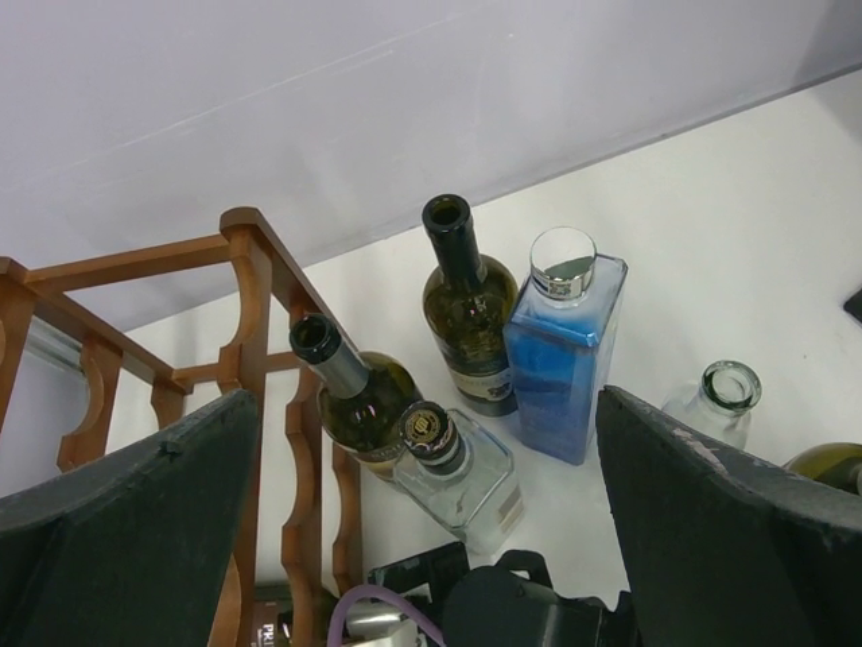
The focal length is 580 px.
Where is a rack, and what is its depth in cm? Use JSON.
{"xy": [20, 295], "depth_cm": 44.4}
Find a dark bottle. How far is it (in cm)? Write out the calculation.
Pixel: (369, 391)
Edge pixels: (323, 426), (381, 354)
Apparent size = sqrt((381 - 323)^2 + (426 - 354)^2) = 92 px
Physical size ≈ 6.6 cm
Distance = focal length * physical size / apparent size = 580 * 6.6 / 92 = 41.6 cm
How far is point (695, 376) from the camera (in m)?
0.568
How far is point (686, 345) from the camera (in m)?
0.585
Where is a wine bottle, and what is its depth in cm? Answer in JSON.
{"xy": [472, 289], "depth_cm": 41.1}
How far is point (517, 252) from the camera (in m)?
0.673
